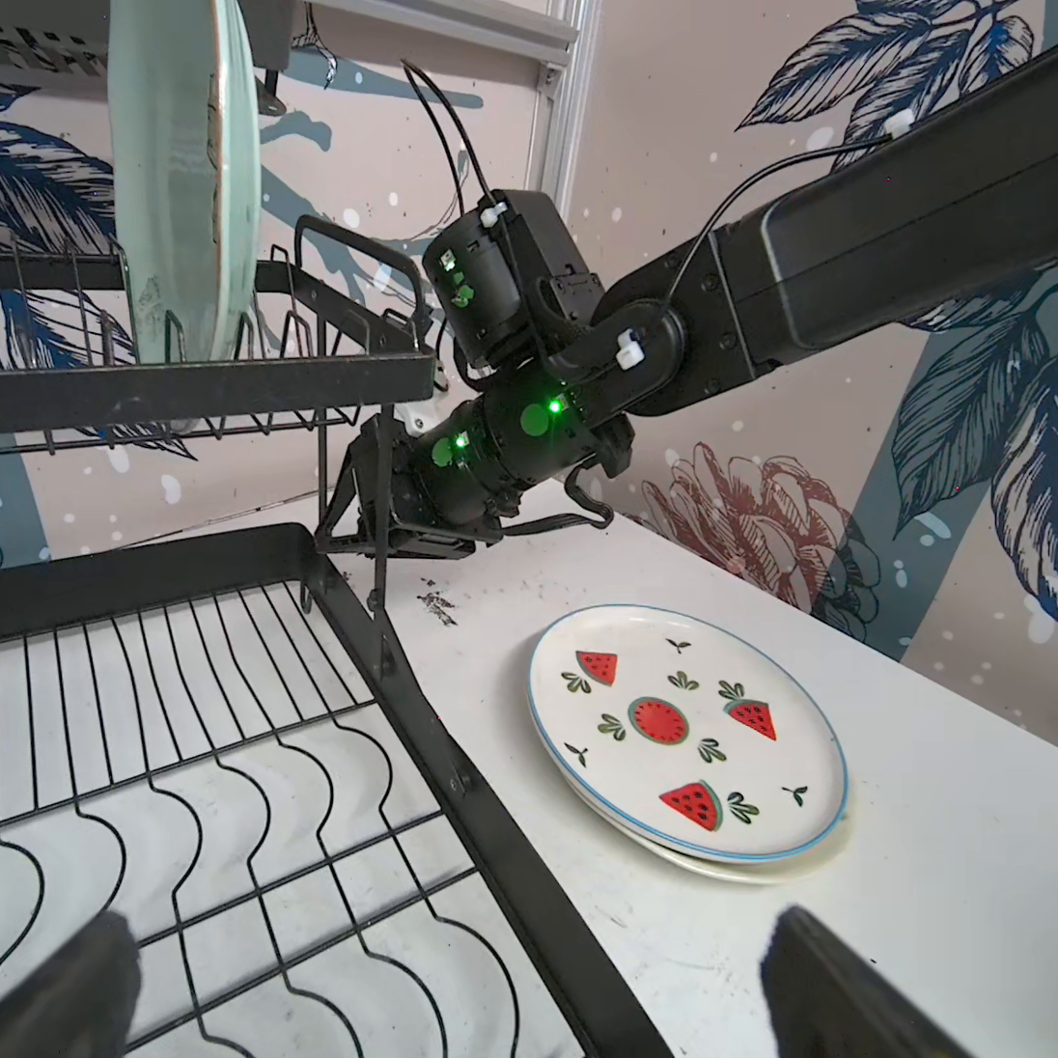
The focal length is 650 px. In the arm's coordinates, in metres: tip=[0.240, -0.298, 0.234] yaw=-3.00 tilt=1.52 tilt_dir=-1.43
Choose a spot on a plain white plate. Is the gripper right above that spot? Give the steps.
Plain white plate: pixel (747, 872)
Spot straight below the gripper: below the picture
Offset right in the picture ~ 0.193 m
Offset up in the picture ~ 0.178 m
Picture right, in the arm's axes = (cos(yaw), sin(yaw)) = (cos(-3.00), sin(-3.00)) = (-0.990, -0.141)
Picture up, in the arm's axes = (-sin(yaw), cos(yaw)) = (0.141, -0.990)
Move = offset right * picture right + offset up * picture up = 0.193 * (-0.990, -0.141) + 0.178 * (0.141, -0.990) = (-0.166, -0.203) m
Target = tip + move = (0.240, -0.298) + (-0.166, -0.203) = (0.074, -0.501) m
Length of the move = sqrt((-0.166)**2 + (-0.203)**2) = 0.262 m
Lined up (within 0.02 m)? 0.262 >= 0.02, so no
